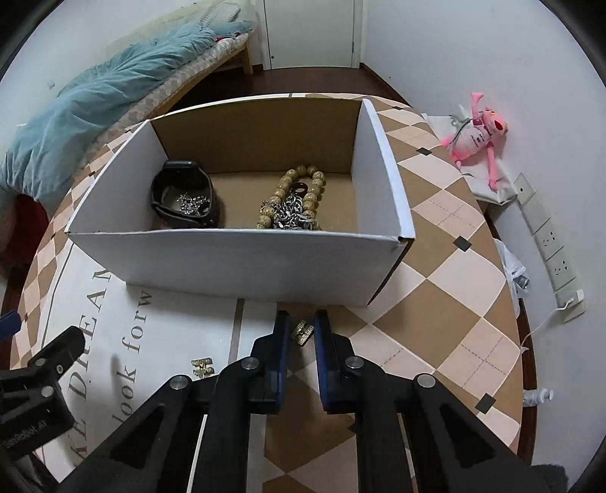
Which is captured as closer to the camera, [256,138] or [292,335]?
[292,335]

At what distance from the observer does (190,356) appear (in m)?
0.121

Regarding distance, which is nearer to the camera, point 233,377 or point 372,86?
point 233,377

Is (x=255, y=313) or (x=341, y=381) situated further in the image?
(x=255, y=313)

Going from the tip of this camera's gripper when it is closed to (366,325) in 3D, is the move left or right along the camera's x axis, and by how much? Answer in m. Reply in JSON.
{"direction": "right", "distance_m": 0.037}

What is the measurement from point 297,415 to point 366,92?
5.946 ft

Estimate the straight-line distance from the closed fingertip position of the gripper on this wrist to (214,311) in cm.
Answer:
5.5

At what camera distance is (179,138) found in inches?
6.32

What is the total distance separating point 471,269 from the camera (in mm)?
140

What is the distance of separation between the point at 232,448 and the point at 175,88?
3.000 feet

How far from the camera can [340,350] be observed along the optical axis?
0.088 meters

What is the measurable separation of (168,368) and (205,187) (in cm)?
14.1

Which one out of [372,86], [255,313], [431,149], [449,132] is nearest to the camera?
[255,313]

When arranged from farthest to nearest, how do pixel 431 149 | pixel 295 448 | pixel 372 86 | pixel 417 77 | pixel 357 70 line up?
pixel 357 70 → pixel 372 86 → pixel 417 77 → pixel 431 149 → pixel 295 448

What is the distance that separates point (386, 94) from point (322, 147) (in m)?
1.705

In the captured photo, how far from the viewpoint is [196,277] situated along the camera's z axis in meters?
0.114

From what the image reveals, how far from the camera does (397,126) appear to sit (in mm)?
240

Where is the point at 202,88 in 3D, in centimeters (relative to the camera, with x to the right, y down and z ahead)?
(-89.5, -154.2, 156.7)

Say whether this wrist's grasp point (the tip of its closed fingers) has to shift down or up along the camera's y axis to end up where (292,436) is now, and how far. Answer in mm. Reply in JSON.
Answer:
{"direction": "down", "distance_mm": 58}

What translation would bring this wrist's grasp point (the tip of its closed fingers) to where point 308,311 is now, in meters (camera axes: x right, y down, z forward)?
(0.003, -0.006, 0.005)

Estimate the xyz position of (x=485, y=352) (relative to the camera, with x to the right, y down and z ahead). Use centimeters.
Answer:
(12.3, 6.2, 11.0)

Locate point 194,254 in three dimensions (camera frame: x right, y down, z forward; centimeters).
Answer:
(-4.5, -0.2, 9.1)

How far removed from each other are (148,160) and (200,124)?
0.053 metres

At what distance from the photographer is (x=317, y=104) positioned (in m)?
0.137

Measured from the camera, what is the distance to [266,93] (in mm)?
1337

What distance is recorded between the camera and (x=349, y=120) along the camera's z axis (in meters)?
0.146

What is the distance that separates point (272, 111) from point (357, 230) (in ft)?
0.349
